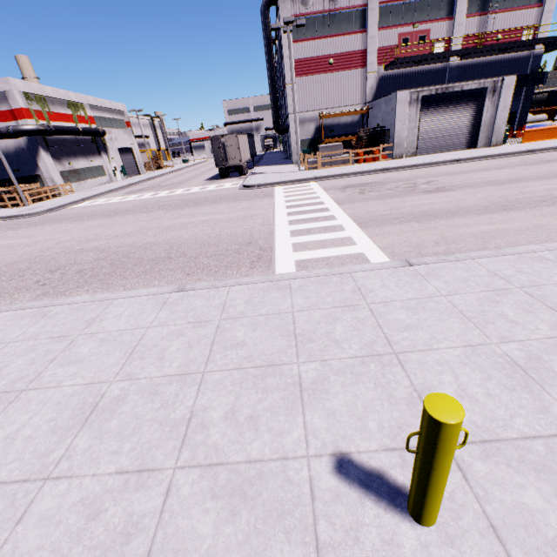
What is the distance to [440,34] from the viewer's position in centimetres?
2631

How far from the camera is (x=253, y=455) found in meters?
2.74

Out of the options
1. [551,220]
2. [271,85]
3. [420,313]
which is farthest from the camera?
[271,85]

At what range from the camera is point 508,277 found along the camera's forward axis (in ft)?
16.6

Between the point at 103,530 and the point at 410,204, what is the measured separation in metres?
12.4

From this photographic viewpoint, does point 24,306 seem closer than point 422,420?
No

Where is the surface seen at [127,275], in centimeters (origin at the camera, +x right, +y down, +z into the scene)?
(-438, -9, 808)

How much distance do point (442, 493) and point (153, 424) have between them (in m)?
2.86

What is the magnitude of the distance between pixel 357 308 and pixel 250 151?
33870 millimetres

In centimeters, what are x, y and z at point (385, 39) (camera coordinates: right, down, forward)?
(1020, -2268, 2644)

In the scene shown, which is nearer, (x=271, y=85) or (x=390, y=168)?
(x=390, y=168)

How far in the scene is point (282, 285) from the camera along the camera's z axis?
5.84 metres

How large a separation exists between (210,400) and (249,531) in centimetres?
143

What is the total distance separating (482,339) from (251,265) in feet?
17.5

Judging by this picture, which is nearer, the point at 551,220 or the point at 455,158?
the point at 551,220

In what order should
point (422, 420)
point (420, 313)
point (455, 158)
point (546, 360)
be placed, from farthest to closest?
point (455, 158), point (420, 313), point (546, 360), point (422, 420)

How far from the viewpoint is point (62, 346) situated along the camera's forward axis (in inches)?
188

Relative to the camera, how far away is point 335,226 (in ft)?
32.3

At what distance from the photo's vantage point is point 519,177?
13.4 m

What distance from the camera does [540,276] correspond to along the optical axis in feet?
16.3

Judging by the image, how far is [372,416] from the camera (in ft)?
9.70

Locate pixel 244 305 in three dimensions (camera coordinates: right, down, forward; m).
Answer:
(-0.65, 0.51, 5.30)

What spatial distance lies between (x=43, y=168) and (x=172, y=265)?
32.9 m
